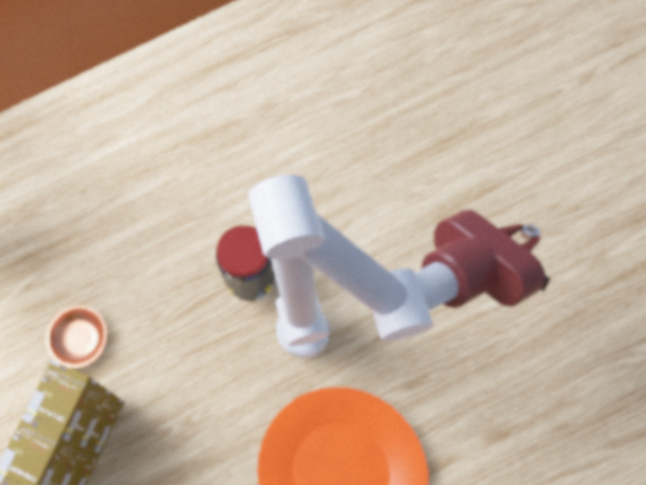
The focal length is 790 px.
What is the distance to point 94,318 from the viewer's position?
120.1 centimetres

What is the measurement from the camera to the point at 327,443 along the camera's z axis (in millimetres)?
1154

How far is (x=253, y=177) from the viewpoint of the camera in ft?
4.256

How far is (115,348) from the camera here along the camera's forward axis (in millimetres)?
1199

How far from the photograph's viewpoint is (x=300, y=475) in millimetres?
1139

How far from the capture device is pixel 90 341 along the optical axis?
119.8 cm

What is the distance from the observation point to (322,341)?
1.172m

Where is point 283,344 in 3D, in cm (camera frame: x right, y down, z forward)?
(-6.0, 14.8, 117.3)

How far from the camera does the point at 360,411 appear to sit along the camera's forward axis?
45.78 inches

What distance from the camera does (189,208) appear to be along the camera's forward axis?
127.8cm
